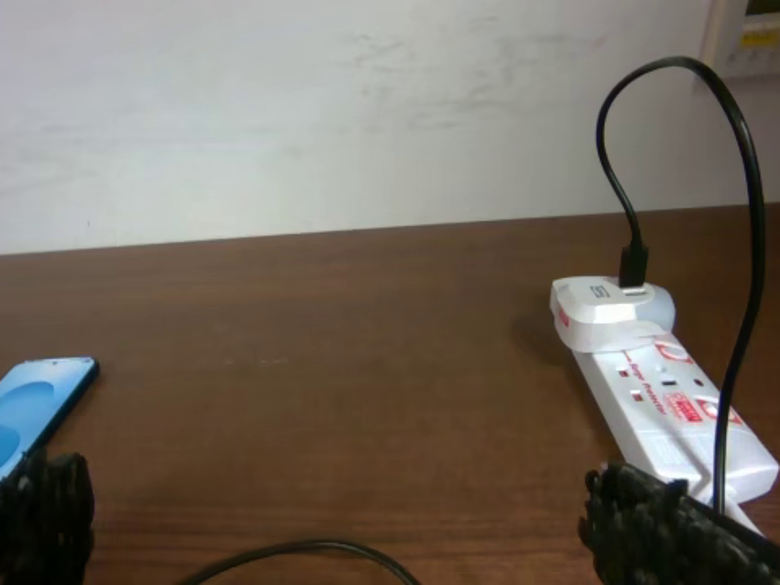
**How far do the fingertips need to slide left or right to match up with the white adapter block at (654,390) in m?**
right: 0.181 m

**Could you work out how far sideways the hand must move to line up with the phone at (12,423) in m?**
left: 0.237 m

**How far does the hand need to go straight ahead to be even with the white adapter block at (654,390) in m?**
~0.189 m

